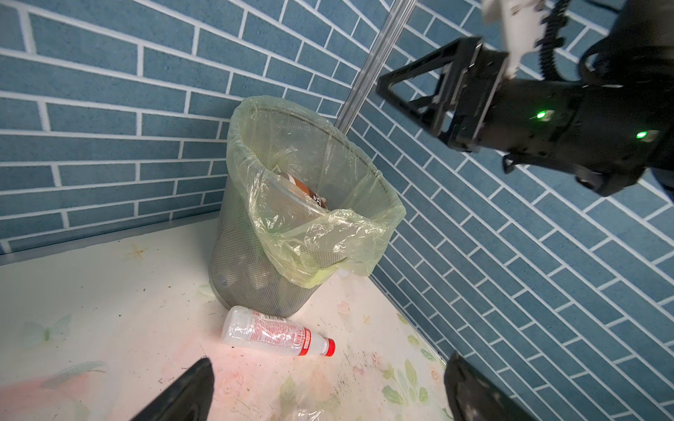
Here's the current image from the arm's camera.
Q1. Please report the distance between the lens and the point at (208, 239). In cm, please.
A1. The depth is 50.9 centimetres.

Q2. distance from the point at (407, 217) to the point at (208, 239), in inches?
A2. It's about 19.9 inches.

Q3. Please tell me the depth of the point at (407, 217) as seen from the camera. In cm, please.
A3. Close to 65.9 centimetres.

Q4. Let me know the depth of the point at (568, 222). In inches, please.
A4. About 18.4 inches from the camera.

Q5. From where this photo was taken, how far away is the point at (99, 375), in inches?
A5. Roughly 11.8 inches from the viewpoint.

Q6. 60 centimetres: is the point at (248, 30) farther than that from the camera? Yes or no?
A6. no

